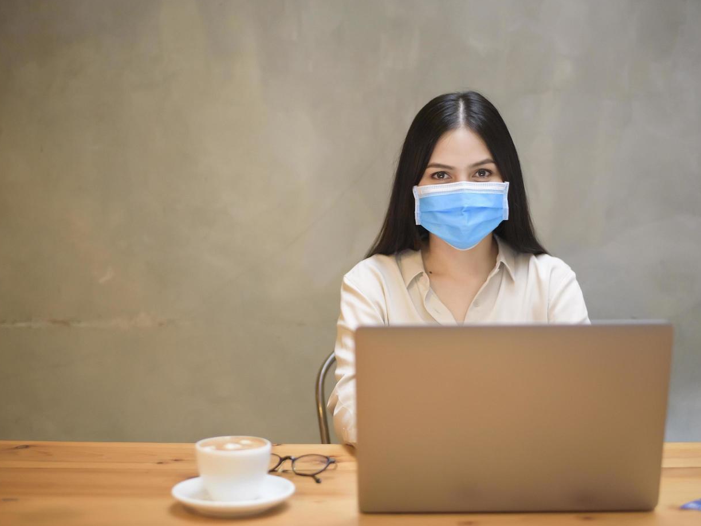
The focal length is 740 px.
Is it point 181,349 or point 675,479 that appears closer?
point 675,479

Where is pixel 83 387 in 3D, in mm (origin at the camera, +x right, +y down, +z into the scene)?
(-1007, 468, 2829)

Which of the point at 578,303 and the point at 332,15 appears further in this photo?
the point at 332,15

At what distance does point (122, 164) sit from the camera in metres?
2.79

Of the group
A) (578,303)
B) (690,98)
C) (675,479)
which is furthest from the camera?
(690,98)

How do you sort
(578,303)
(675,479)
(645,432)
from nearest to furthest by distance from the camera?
(645,432), (675,479), (578,303)

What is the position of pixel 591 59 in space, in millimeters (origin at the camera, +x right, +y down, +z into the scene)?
(873, -734, 2656)

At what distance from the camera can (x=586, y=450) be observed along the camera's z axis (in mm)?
905

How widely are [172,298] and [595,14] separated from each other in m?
1.87

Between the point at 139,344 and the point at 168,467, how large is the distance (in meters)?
1.65

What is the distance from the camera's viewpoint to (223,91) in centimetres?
276

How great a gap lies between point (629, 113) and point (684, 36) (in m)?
0.33

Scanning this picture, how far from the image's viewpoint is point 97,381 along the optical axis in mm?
2827

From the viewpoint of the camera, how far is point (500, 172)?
1853 millimetres

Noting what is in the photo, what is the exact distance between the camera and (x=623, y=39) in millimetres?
2643

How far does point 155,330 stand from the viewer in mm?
2801

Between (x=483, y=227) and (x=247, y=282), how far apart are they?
1212 mm

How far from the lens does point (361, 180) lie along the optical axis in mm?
2731

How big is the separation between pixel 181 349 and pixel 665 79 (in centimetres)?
203

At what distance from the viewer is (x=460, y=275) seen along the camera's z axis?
6.45 ft

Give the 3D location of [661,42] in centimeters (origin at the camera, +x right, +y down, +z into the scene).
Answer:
(112, -79, 263)

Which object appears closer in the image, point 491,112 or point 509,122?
point 491,112

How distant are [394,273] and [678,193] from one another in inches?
51.4
